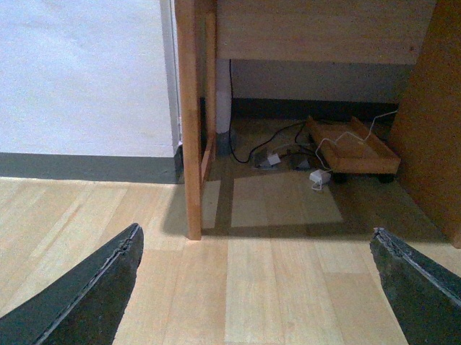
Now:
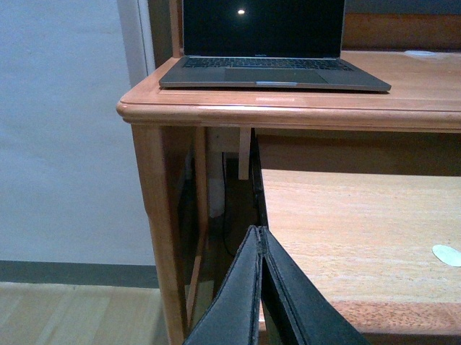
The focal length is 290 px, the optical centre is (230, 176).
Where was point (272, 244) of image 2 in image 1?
on the gripper
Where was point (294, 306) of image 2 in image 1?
on the gripper
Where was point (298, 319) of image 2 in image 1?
on the gripper
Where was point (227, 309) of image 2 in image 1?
on the gripper
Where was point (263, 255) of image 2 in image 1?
on the gripper
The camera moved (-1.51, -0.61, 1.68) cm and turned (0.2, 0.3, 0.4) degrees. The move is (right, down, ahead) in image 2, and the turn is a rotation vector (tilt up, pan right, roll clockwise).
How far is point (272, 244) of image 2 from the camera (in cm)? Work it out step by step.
In image 1: it moves with the camera, so can't triangulate
Depth ≈ 8.7 cm
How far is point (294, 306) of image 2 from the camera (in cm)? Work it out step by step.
In image 1: it moves with the camera, so can't triangulate
Depth ≈ 6.5 cm
